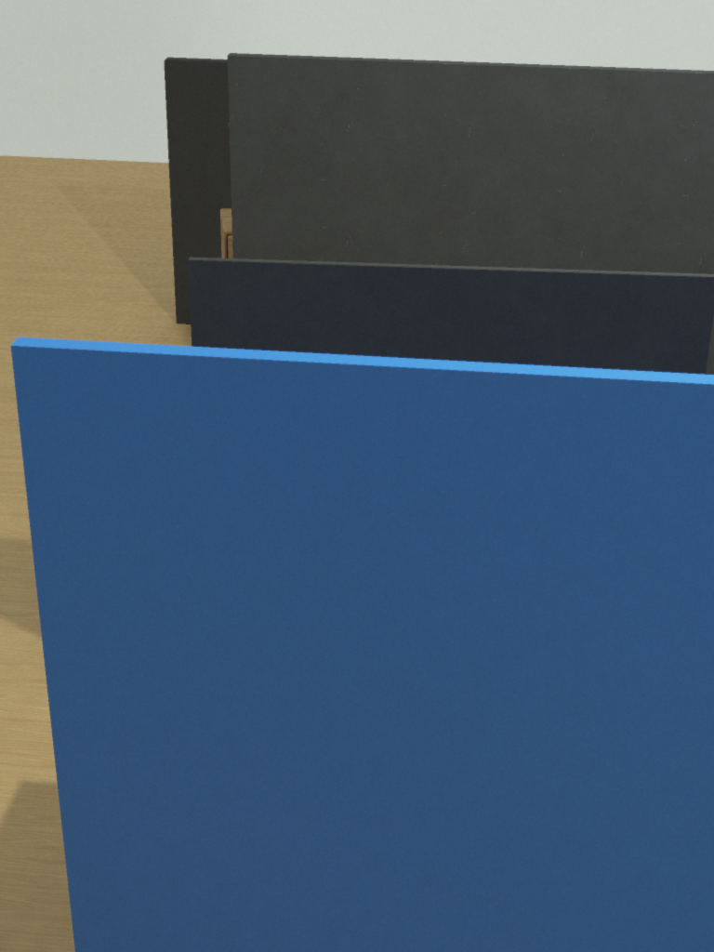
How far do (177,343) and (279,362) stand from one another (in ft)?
10.97

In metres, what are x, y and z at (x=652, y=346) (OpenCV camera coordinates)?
(0.337, -0.148, 1.631)

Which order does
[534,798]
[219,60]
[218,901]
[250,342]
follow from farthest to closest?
[219,60]
[250,342]
[218,901]
[534,798]

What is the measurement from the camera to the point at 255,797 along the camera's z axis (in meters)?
1.46

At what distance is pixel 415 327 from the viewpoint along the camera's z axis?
1637 mm

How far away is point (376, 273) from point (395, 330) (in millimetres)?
71

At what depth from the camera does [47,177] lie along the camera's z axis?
241.27 inches

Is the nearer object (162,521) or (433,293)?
(162,521)

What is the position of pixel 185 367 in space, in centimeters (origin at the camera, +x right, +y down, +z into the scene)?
(-14.9, -9.4, 124.0)

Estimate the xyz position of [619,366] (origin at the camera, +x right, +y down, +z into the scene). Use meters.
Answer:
(0.303, -0.126, 1.645)

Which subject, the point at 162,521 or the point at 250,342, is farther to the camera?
the point at 250,342

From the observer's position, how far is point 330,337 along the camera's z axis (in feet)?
5.41

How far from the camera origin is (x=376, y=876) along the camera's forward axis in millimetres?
1489

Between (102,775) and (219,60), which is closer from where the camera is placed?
(102,775)

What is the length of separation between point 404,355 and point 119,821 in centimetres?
60.7

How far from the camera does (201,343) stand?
5.447 feet

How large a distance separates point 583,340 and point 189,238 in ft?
10.02

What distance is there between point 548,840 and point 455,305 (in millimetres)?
596

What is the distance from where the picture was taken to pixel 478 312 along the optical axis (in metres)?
1.62

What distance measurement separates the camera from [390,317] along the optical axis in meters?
1.63

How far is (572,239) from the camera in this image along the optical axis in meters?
2.22

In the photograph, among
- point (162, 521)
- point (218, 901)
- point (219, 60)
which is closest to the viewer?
point (162, 521)

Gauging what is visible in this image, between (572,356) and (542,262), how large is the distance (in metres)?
0.63
